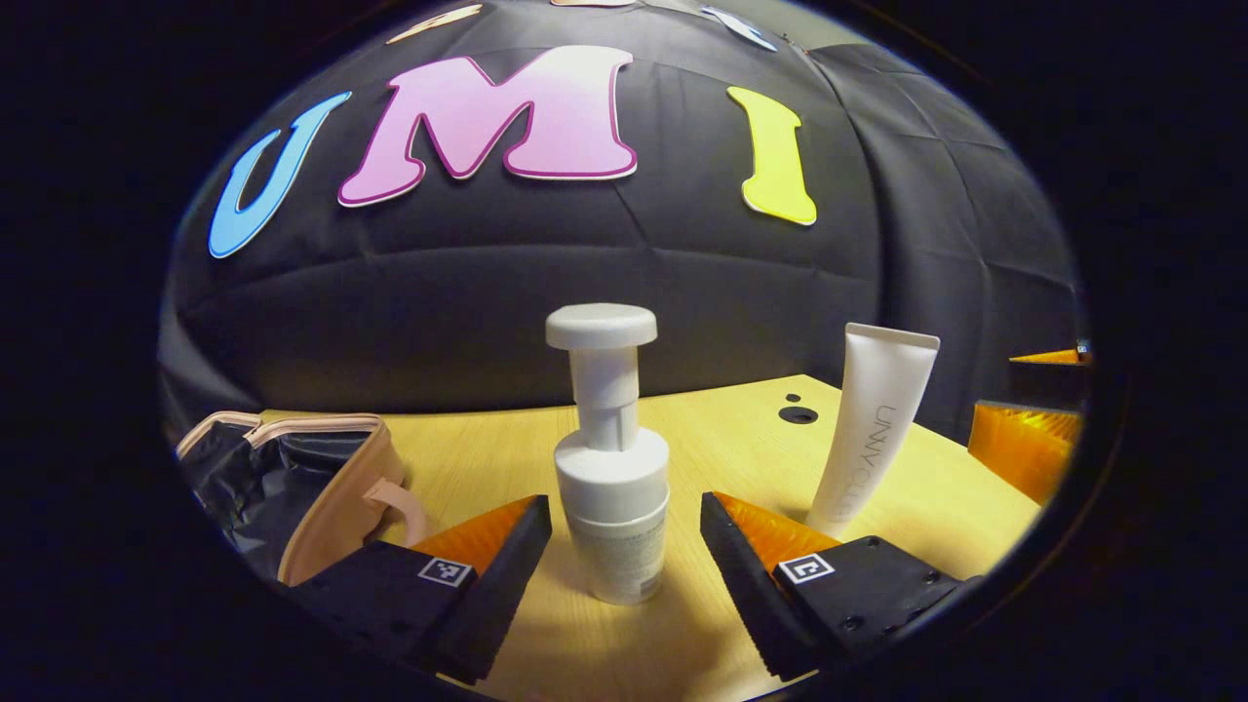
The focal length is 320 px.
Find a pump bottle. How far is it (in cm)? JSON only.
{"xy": [610, 468], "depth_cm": 10.0}
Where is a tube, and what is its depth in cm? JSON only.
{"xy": [871, 429], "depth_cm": 13.5}
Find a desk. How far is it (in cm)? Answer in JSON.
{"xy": [702, 439], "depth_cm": 35.1}
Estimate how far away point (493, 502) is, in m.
0.233
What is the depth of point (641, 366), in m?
0.450
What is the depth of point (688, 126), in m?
0.290
